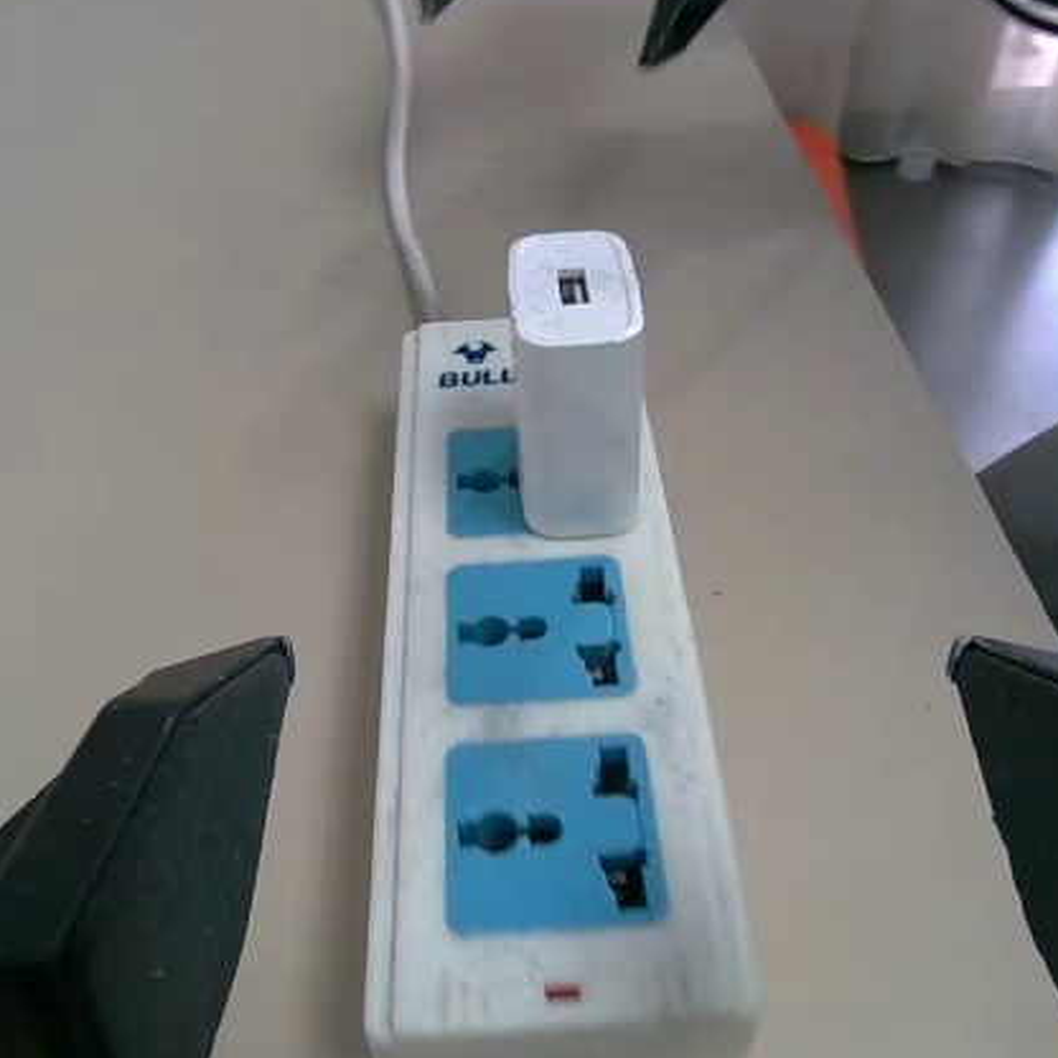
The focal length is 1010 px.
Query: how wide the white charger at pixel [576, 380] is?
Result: Looks like 2.1 cm.
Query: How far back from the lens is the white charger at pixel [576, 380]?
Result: About 17.2 cm from the camera.
